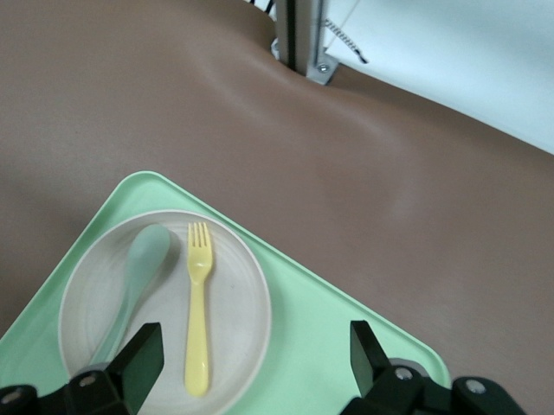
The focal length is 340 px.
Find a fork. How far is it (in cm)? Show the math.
Pixel: (199, 308)
Opposite edges: (197, 396), (200, 222)
Span in pixels = √((200 − 197)² + (396 − 222)²) = 174 px
Actual span ≈ 16.0 cm
Distance from the camera = focal length × actual span ÷ span in pixels = 340 × 16.0 ÷ 174 = 31.3 cm
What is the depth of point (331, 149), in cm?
36.4
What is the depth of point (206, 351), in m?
0.31
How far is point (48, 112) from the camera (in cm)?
39.1
